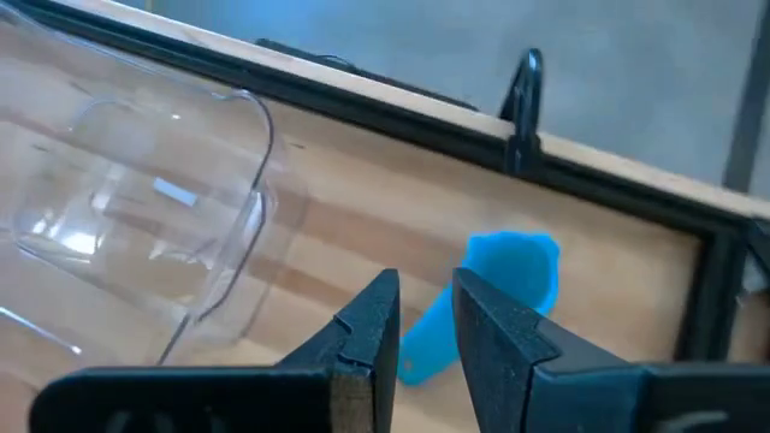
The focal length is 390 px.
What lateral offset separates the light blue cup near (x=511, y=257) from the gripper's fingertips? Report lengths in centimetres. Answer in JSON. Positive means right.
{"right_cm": 6.8}
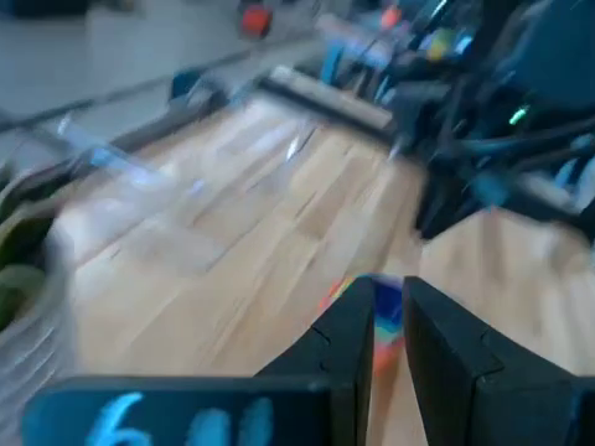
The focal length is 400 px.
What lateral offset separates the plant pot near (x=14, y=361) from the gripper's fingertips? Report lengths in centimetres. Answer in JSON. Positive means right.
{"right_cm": -17.2}
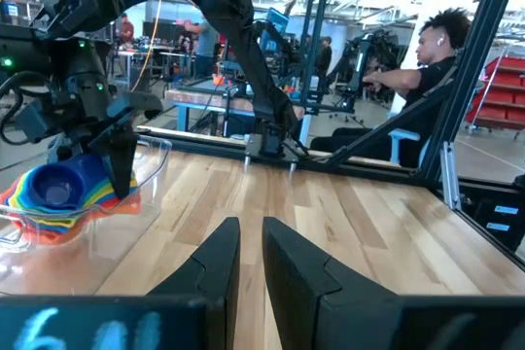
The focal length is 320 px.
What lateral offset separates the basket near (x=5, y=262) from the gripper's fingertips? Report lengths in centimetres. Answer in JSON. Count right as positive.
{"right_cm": -25.4}
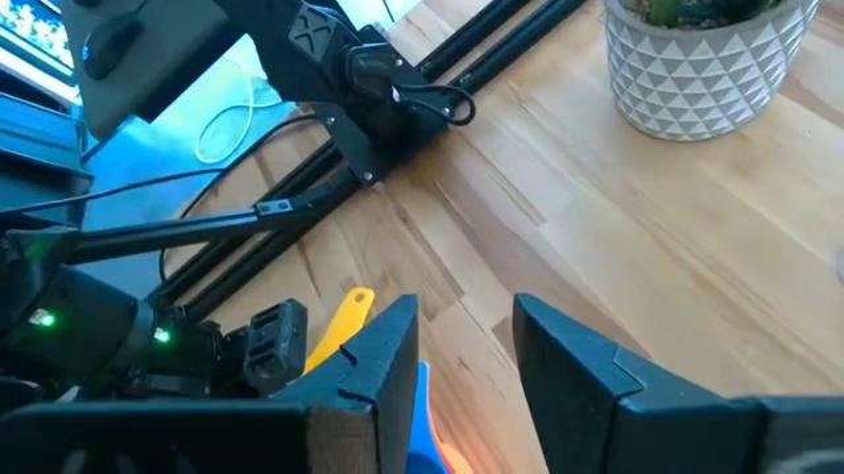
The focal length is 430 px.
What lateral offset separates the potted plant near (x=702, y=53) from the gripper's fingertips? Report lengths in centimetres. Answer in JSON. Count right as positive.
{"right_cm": 16.4}
